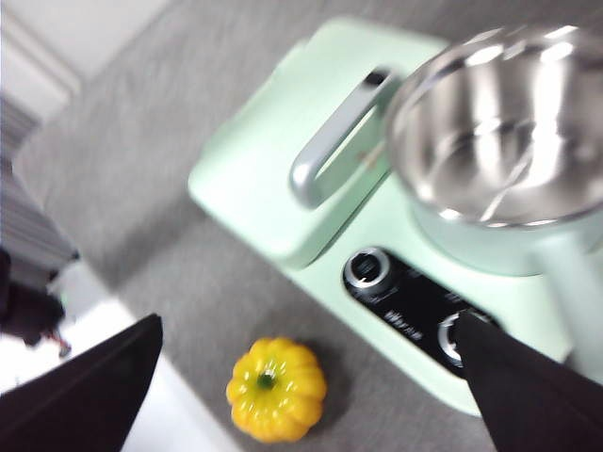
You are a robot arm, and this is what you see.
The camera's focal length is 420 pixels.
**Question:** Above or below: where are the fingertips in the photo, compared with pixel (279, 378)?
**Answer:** The fingertips appear above pixel (279, 378) in the photo.

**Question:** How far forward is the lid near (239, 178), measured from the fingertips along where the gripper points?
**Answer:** That'd be 28.1 cm.

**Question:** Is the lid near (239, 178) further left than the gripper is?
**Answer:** Yep

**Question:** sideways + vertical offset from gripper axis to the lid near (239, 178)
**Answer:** You'd move 6.5 cm to the left and 3.1 cm down.

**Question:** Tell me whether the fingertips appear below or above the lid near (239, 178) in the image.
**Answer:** In the image, the fingertips are below the lid near (239, 178).

